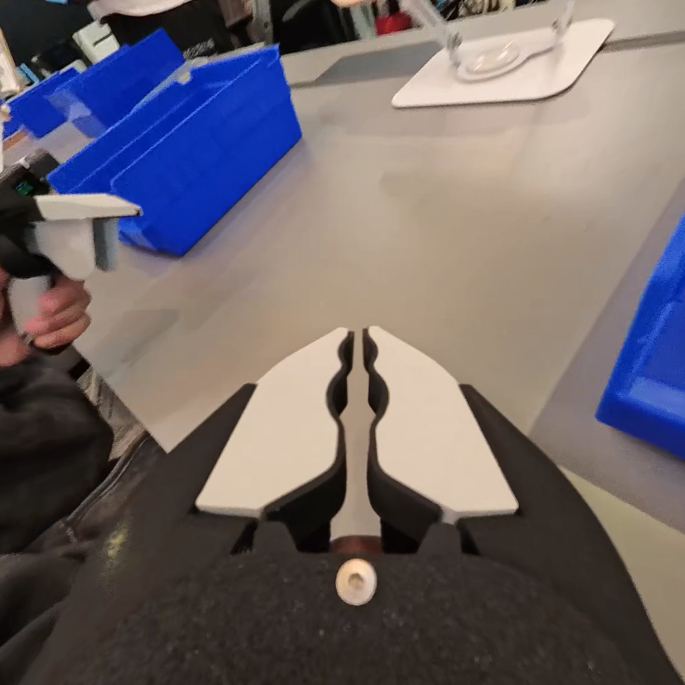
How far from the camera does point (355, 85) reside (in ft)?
1.842

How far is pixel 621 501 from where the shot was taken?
141 mm

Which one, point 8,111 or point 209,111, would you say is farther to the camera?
point 8,111

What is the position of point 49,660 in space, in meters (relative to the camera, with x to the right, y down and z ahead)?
(-0.040, 0.043, 0.045)

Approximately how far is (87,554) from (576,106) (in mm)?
606

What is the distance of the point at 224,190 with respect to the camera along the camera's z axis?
0.444 meters

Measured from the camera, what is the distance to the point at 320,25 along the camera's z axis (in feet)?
4.256

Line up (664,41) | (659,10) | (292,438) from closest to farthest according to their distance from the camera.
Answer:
(292,438) < (664,41) < (659,10)

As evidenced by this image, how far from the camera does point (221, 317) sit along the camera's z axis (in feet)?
1.078

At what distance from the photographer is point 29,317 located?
0.922ft

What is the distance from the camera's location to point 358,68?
0.603m

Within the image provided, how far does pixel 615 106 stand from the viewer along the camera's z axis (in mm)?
299

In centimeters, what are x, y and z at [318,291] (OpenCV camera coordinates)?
(-2.1, -4.5, 30.1)

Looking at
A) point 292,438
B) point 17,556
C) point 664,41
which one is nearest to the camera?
point 292,438

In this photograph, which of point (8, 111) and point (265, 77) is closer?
point (265, 77)

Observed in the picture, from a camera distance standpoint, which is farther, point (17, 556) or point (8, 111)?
point (8, 111)

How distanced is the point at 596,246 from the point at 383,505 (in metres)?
0.249

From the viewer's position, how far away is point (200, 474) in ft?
0.229

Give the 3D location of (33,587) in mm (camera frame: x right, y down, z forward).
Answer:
(-219, 176, 239)

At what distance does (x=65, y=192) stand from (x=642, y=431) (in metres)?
0.663

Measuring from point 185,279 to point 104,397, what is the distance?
477 mm

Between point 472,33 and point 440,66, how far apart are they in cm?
10.4

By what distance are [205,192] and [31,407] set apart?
0.309m
